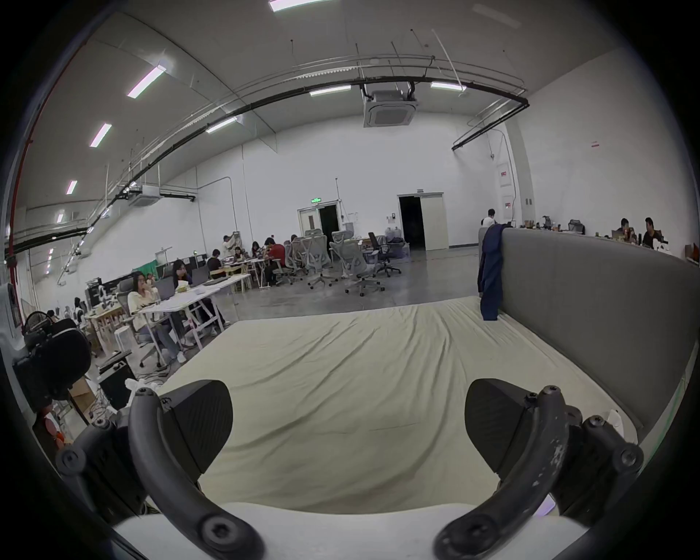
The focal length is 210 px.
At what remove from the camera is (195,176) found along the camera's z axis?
679.8cm

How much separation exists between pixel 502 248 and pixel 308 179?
714.5cm

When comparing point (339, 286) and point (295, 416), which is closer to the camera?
point (295, 416)

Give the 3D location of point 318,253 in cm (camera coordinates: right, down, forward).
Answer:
(-63.8, -53.7, 413.4)

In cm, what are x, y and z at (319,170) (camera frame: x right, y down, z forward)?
(-108.7, -394.2, 668.2)

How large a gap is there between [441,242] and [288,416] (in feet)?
25.077

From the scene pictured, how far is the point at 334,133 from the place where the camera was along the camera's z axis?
6.294m

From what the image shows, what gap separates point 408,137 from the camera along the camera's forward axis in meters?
6.173

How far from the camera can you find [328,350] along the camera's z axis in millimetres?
1013

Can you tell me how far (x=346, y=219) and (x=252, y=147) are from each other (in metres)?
4.884

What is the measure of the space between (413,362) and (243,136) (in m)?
8.850

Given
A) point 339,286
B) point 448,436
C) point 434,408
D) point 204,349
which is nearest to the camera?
point 448,436

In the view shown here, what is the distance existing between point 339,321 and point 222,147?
887.3 centimetres

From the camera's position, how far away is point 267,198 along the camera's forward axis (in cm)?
701.5

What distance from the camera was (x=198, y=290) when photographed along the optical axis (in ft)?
5.495

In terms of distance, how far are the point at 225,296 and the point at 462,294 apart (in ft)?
17.719

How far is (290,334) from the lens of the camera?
1.265 metres

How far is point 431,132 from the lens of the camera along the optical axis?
6028mm

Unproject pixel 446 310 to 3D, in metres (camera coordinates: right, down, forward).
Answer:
(0.632, 0.194, 1.256)

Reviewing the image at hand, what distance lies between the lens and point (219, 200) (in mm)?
7083

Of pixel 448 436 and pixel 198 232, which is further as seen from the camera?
pixel 198 232

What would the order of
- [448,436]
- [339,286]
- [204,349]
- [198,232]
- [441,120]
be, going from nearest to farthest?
[448,436], [204,349], [339,286], [441,120], [198,232]

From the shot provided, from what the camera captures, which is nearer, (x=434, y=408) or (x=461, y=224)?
(x=434, y=408)
